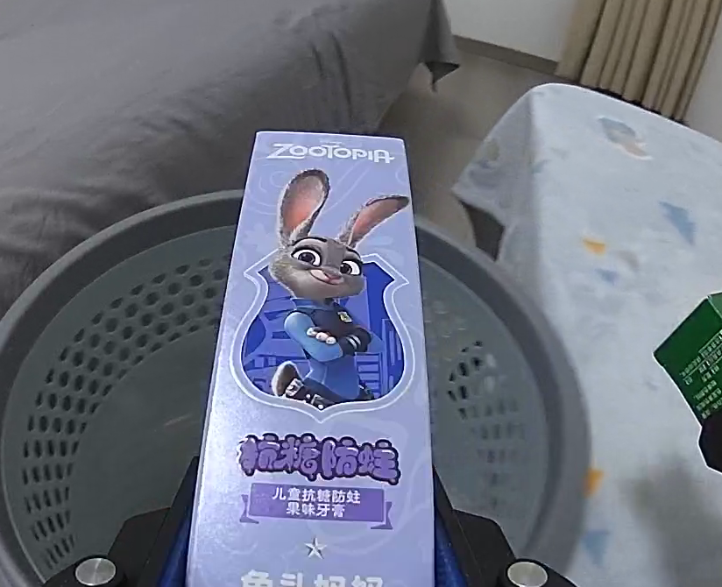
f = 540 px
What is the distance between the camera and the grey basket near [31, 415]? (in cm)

Looks like 21.4cm.

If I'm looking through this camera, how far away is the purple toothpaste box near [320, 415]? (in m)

0.099m, roughly.

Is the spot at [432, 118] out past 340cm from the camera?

No.

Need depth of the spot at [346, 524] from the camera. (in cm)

Somewhere near 8.7cm.

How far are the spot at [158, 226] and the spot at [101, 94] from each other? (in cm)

Close to 18.6cm.

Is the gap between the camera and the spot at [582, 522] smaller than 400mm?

Yes.

